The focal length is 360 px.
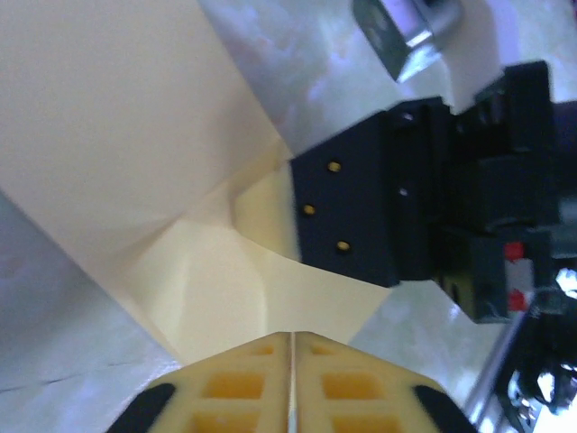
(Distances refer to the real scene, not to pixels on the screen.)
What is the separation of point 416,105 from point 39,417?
0.161 m

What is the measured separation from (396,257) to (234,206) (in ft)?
0.228

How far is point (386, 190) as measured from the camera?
0.388ft

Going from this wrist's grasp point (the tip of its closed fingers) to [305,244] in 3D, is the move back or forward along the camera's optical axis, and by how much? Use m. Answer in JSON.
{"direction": "forward", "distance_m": 0.029}

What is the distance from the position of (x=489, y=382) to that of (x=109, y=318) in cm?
28.9

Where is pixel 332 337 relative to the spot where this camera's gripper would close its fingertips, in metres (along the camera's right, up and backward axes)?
(0.022, -0.034, -0.091)

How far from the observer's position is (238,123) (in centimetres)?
15.6

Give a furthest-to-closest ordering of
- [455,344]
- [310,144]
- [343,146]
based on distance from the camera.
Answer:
[455,344] > [310,144] > [343,146]

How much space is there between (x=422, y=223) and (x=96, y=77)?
0.408 ft

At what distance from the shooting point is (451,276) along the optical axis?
11.1 cm

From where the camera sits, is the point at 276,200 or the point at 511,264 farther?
the point at 276,200

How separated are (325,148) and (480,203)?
5.1 cm

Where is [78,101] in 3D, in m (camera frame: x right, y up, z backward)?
(-0.072, 0.040, -0.121)

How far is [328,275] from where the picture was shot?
0.185 m

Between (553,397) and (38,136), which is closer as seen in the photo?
(38,136)

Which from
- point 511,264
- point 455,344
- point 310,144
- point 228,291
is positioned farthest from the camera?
point 455,344

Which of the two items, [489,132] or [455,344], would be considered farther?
[455,344]

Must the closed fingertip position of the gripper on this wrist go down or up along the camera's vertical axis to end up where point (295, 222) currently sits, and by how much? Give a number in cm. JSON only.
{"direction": "up", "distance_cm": 2.8}

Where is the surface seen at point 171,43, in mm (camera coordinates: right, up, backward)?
(-46, 68, -139)

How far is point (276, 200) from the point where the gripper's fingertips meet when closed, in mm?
48

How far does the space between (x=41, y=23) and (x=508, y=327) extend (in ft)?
1.199

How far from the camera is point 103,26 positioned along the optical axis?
0.125m

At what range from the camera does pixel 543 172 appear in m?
0.087

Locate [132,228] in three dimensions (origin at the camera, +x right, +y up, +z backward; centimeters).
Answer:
(-5.8, -0.5, -13.1)

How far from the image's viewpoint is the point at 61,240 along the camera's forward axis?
0.118m

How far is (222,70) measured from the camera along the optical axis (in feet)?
0.496

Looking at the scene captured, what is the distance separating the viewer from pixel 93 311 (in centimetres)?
12.3
